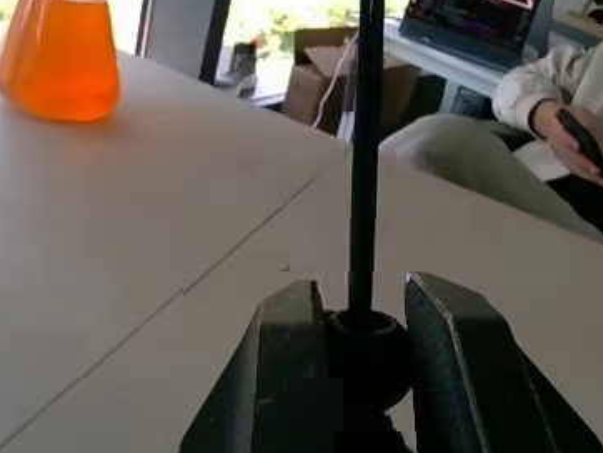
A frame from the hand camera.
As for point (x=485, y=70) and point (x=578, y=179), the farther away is point (x=485, y=70).
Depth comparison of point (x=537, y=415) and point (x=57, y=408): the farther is point (x=57, y=408).
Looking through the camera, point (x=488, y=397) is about 7 centimetres away.
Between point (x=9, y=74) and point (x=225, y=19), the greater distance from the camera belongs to point (x=225, y=19).
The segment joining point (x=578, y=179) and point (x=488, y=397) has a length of 97 centimetres.
